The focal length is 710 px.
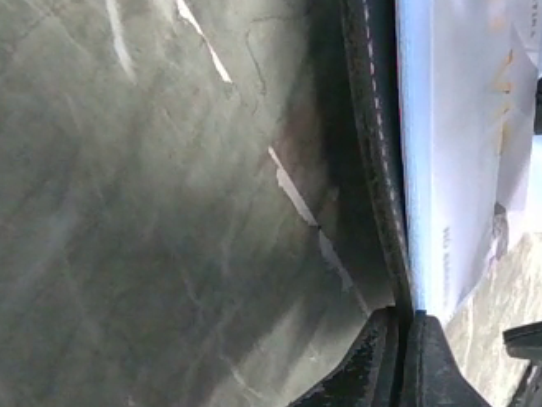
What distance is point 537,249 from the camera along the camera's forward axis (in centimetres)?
27.6

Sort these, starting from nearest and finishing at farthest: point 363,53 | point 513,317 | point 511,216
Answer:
point 363,53 → point 511,216 → point 513,317

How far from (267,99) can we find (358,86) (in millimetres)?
16

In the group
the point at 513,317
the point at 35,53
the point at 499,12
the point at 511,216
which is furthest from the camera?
the point at 513,317

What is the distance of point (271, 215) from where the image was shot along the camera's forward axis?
0.463 ft

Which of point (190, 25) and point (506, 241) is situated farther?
point (506, 241)

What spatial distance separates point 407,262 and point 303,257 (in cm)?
2.3

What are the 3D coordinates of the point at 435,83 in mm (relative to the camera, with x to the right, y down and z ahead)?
(33, -24, 142)

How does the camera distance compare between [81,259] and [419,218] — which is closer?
[81,259]

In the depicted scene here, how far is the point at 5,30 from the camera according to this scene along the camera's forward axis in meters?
0.095

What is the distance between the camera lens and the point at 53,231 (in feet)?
0.350

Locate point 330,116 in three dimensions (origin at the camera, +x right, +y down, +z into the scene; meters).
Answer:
(0.013, -0.018, 0.147)

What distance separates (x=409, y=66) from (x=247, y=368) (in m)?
0.068

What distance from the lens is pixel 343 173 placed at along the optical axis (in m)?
0.156

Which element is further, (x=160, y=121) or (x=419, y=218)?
(x=419, y=218)

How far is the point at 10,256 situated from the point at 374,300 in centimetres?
10.1

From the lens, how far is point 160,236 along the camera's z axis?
0.122 m

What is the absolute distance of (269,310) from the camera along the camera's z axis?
0.487 ft

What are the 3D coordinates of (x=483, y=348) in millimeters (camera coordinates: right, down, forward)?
(80, 55, 257)

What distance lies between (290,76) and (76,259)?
5.1 centimetres

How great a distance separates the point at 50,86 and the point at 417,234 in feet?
0.248

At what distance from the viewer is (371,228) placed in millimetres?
172

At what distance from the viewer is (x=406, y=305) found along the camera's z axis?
0.465 ft
